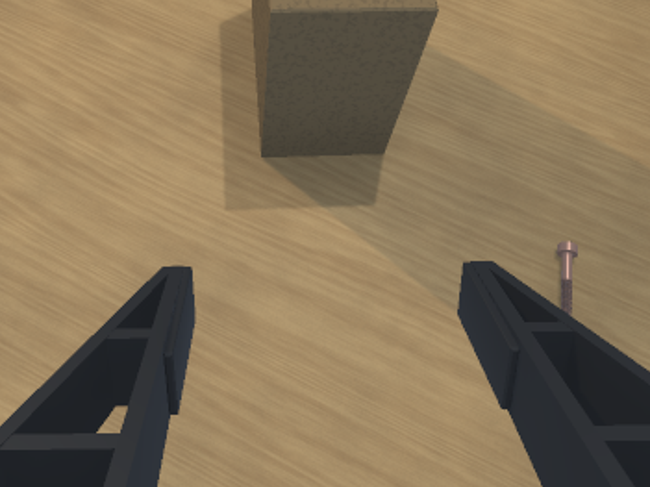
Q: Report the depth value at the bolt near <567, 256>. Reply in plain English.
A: It's roughly 0.266 meters from the lens.
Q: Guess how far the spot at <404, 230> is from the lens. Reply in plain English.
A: 0.268 meters or so.
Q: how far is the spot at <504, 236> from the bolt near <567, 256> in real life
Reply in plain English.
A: Around 0.024 meters, point to point.
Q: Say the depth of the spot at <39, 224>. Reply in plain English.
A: It's roughly 0.249 meters from the lens.
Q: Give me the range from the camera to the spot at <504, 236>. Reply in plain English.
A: The depth is 0.273 meters.
